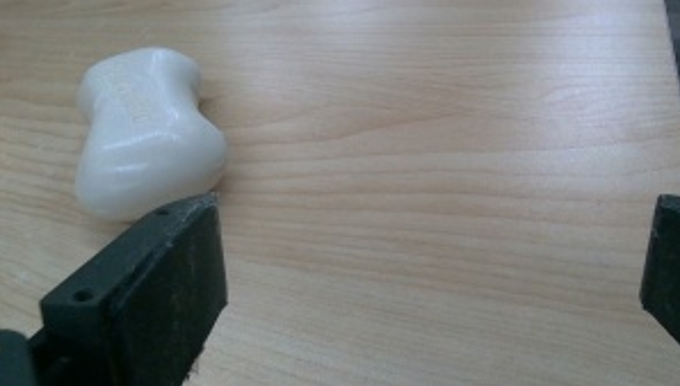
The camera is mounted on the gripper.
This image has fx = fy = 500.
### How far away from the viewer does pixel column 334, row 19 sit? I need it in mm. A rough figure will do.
Somewhere near 280 mm.

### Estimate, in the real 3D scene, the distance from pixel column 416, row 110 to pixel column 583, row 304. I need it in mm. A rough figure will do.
Around 105 mm, point to point.

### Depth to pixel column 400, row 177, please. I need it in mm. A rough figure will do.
I'd say 177 mm.

